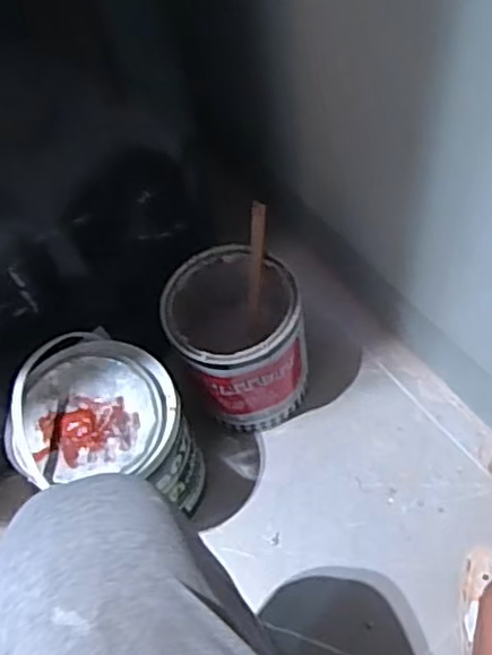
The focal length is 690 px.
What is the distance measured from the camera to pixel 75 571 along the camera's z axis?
1.283 feet

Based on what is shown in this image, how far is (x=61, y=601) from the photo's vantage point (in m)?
0.39

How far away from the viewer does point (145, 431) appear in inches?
28.96

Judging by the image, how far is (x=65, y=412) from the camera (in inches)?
29.78

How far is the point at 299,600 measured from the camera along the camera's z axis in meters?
0.83

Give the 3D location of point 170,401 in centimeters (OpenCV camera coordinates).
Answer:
(-7.7, 7.9, 74.9)

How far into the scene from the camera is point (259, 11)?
88.1cm

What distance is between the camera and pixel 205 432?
3.147 feet

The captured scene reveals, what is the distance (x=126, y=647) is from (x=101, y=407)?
0.40 m

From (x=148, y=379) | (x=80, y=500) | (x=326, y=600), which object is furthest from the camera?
(x=326, y=600)

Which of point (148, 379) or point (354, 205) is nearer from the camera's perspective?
point (148, 379)

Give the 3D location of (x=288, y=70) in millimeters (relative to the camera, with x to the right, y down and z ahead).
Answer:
(59, -328, 916)

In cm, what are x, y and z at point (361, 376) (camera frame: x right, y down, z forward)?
(16.9, 7.1, 99.0)

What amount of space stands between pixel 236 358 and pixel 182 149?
0.27m

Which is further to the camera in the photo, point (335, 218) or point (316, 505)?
point (335, 218)

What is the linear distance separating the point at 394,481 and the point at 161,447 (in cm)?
34.1

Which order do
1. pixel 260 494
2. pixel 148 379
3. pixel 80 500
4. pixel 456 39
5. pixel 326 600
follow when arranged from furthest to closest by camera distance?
pixel 260 494 > pixel 326 600 > pixel 148 379 > pixel 456 39 > pixel 80 500

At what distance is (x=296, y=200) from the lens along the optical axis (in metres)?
1.02

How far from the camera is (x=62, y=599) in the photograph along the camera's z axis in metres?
0.39

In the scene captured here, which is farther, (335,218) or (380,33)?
(335,218)

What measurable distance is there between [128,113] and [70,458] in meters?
0.42

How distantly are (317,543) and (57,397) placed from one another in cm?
36.9

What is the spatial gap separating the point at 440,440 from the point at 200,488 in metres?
0.33
